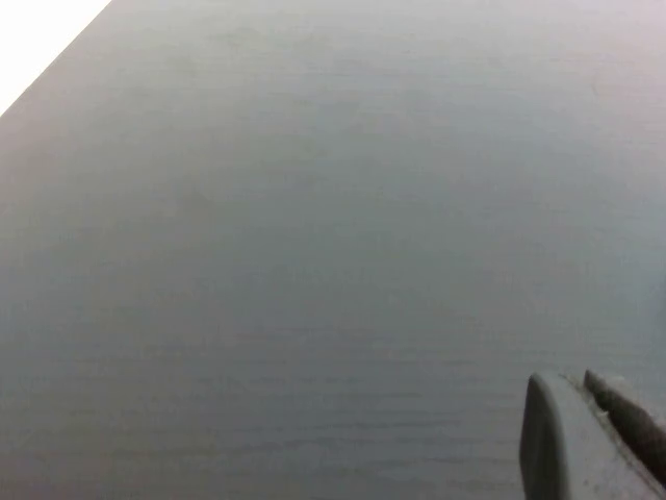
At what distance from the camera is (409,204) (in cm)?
20.6

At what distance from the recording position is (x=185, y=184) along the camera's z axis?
211 millimetres

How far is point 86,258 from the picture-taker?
17.9cm

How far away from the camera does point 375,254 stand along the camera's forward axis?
7.30 inches

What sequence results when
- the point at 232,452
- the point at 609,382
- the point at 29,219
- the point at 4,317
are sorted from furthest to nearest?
the point at 29,219
the point at 4,317
the point at 232,452
the point at 609,382

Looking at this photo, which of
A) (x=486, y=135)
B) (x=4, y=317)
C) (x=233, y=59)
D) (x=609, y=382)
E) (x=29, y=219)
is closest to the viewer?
(x=609, y=382)

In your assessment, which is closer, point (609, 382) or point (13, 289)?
point (609, 382)

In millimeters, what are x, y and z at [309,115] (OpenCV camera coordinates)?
(-10, -57, 255)

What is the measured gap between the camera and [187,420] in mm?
138

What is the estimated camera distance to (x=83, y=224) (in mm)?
192

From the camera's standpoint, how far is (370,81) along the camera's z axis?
0.28 m

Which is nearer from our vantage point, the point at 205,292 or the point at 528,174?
the point at 205,292

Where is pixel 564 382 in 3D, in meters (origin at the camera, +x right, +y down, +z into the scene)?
(0.038, 0.021, 0.106)

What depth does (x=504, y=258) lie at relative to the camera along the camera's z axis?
0.19 m

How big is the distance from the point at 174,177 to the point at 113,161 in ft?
0.08

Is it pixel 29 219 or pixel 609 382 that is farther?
pixel 29 219

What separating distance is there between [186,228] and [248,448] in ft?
0.27

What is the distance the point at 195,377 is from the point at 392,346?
4.8cm

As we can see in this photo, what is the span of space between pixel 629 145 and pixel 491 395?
14.2 centimetres

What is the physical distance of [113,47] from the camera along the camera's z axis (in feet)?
0.99

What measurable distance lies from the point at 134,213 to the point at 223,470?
0.320ft

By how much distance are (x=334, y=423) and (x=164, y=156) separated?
0.417 feet

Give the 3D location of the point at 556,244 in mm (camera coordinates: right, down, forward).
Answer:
(67, -4, 192)
